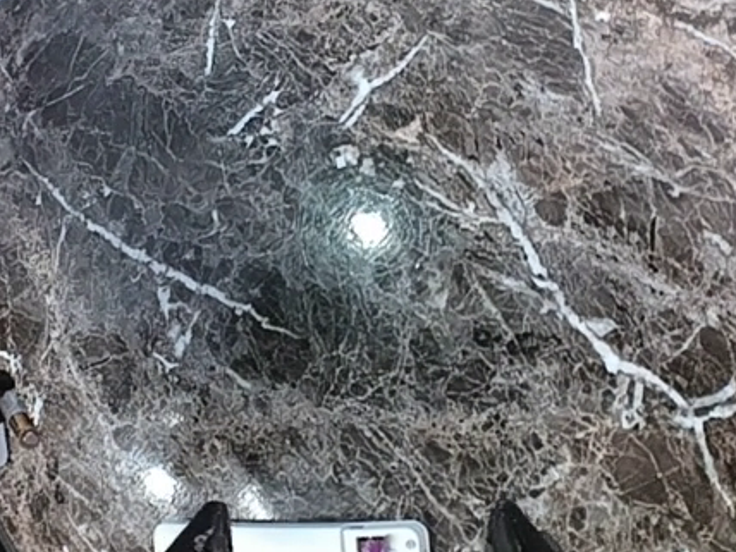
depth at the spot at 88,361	32.8 cm.
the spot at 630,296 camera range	24.5 cm.
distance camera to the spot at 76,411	32.2 cm.
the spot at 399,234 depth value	28.7 cm.
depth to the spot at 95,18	42.0 cm.
